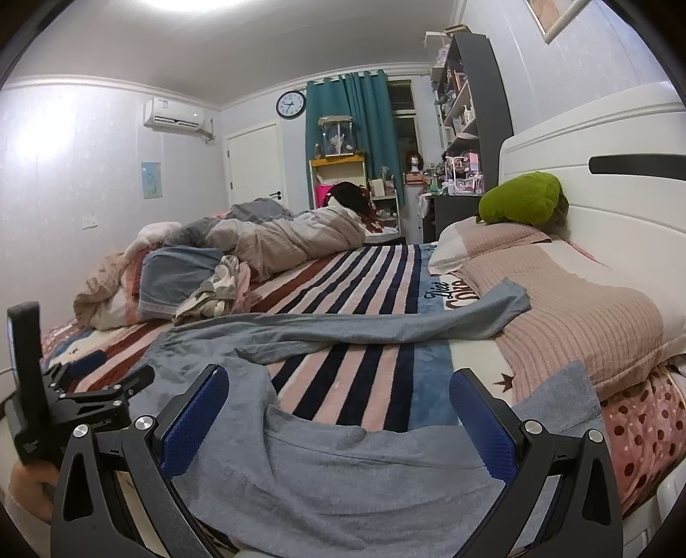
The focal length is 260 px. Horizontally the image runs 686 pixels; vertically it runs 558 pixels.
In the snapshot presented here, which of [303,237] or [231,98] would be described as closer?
[303,237]

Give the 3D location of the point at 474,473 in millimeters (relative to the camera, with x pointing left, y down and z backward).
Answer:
(-146, 191, -203)

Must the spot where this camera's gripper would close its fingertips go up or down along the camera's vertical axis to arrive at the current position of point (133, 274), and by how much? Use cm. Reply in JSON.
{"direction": "up", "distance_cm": 9.8}

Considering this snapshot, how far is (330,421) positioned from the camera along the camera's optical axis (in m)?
0.32

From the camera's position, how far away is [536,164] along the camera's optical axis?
2.637 ft

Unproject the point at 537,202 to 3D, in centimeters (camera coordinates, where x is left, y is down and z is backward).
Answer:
(-65.7, -29.6, -64.1)

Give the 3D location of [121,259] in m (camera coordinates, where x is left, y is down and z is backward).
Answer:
(0.781, -0.121, -0.720)

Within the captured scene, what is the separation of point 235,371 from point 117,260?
745mm

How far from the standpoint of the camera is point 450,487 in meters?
0.20

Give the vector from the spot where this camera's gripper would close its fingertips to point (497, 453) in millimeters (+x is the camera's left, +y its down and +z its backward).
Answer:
(-53, 17, 65)

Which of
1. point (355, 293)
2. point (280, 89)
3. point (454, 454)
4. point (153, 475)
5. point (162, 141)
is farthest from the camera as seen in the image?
point (280, 89)

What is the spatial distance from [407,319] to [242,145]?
3715 mm

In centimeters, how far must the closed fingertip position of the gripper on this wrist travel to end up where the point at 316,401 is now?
26.4

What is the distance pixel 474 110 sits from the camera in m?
1.17

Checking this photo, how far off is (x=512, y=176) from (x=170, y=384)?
1.61 metres

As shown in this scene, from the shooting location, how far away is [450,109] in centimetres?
174.2

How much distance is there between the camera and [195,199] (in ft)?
9.38

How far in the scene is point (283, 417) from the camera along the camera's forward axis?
0.32 metres

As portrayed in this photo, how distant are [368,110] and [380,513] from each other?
3365 mm

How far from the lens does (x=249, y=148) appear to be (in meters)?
3.16

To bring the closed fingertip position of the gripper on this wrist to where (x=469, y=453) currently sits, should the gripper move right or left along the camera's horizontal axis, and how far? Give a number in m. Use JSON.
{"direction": "right", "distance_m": 0.147}

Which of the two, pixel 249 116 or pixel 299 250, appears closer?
pixel 299 250

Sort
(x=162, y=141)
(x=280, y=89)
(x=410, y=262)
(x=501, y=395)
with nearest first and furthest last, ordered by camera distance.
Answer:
1. (x=501, y=395)
2. (x=410, y=262)
3. (x=162, y=141)
4. (x=280, y=89)

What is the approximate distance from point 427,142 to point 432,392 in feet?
10.31

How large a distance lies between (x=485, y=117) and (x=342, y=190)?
4.364 feet

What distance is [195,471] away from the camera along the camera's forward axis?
22.8cm

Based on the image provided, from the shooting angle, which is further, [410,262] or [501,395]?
[410,262]
